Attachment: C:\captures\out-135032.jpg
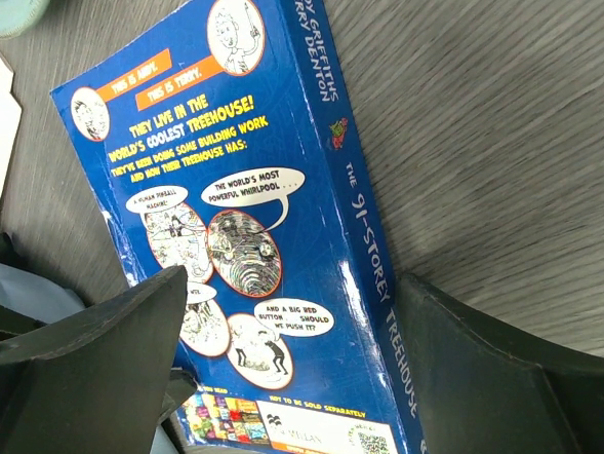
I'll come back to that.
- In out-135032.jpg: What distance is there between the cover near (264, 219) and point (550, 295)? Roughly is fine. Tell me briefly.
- A straight line from the cover near (264, 219) to point (550, 295) would be 93 mm long.
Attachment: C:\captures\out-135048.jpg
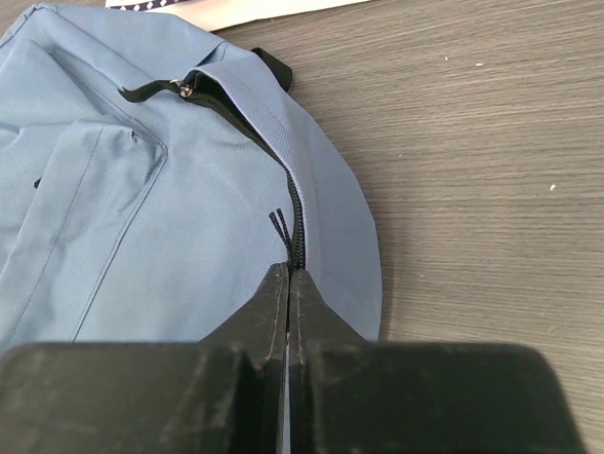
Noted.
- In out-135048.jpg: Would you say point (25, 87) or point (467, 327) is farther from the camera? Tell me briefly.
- Between point (25, 87) and point (467, 327), the object deeper in the scene is point (25, 87).
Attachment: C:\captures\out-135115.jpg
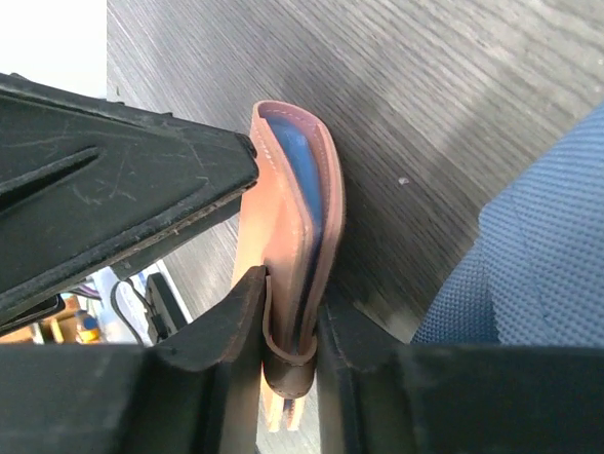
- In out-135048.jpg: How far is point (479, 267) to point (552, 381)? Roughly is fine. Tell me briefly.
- Going straight from point (479, 267) to point (552, 381) covers 229 mm.
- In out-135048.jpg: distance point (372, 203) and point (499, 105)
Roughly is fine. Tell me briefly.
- A string stretched from point (372, 203) to point (499, 105) would measure 100 mm.
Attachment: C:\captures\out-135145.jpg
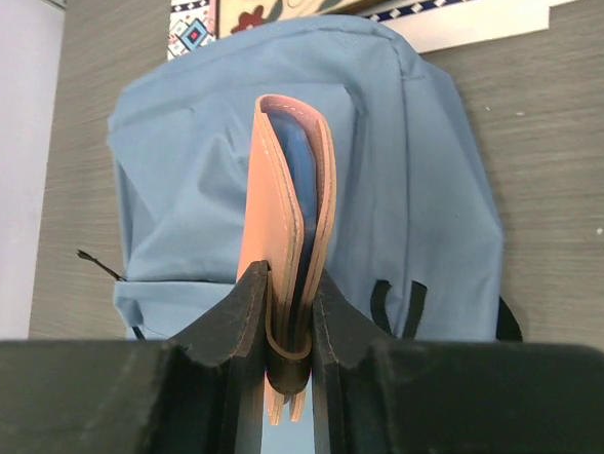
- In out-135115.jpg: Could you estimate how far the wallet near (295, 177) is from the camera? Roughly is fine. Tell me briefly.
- The wallet near (295, 177) has a depth from the camera of 117 mm.
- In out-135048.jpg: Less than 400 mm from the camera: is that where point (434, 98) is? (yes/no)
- yes
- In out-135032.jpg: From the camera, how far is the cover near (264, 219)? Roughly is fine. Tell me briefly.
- The camera sees the cover near (264, 219) at a depth of 140 mm.
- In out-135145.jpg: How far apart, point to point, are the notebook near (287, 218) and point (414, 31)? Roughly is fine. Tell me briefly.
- Going straight from the notebook near (287, 218) to point (414, 31) covers 279 mm.
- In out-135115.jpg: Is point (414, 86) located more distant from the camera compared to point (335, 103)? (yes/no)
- no
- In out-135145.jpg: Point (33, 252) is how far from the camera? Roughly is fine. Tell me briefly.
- The z-distance from the camera to point (33, 252) is 678 mm.
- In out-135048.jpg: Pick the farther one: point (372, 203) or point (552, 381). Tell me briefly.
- Of point (372, 203) and point (552, 381), the more distant from the viewpoint is point (372, 203).
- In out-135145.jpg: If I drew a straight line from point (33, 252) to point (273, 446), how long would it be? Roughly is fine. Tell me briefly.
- distance from point (33, 252) to point (273, 446) is roughly 608 mm
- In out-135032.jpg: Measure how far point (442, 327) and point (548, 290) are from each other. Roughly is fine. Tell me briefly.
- A string stretched from point (442, 327) to point (548, 290) would measure 44 mm.
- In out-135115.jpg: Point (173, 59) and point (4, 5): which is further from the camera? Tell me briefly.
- When point (173, 59) and point (4, 5) are compared by camera distance, the farther is point (4, 5).
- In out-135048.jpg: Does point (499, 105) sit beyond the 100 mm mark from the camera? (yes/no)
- yes
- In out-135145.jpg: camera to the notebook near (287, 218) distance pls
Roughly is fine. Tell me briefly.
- The notebook near (287, 218) is at a depth of 104 mm.
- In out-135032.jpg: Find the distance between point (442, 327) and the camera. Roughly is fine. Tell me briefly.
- Relative to the camera, point (442, 327) sits at a depth of 101 mm.
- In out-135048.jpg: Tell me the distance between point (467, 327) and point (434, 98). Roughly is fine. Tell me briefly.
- Taking depth into account, point (467, 327) and point (434, 98) are 149 mm apart.
